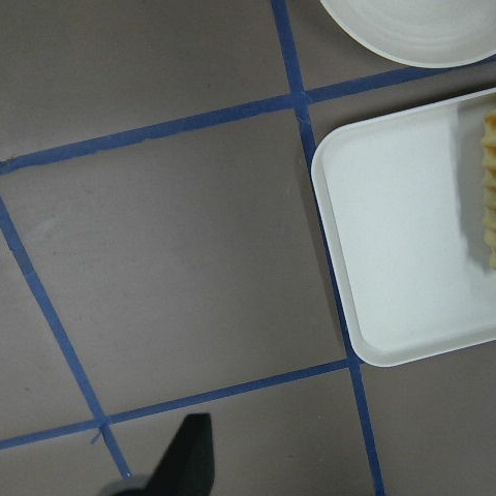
Left or right: which way must the jaws travel to line up with the plate at pixel [398, 176]? Reply in plain English.
Answer: To grasp the plate at pixel [398, 176], the jaws have to slide right.
Find the gripper-frame vertical offset from the pointing axis to the plate at pixel [398, 176]. A rough figure will do. Reply in plain English.
Answer: Relative to where the jaws point in the wrist view, the plate at pixel [398, 176] is 0.09 meters up.
How much further along its pointing direction must the tool tip go to reach the level of the plate at pixel [398, 176]? A rough figure will do. Reply in plain English.
Answer: The fingertips would come level with the plate at pixel [398, 176] after a forward move of 0.24 meters.
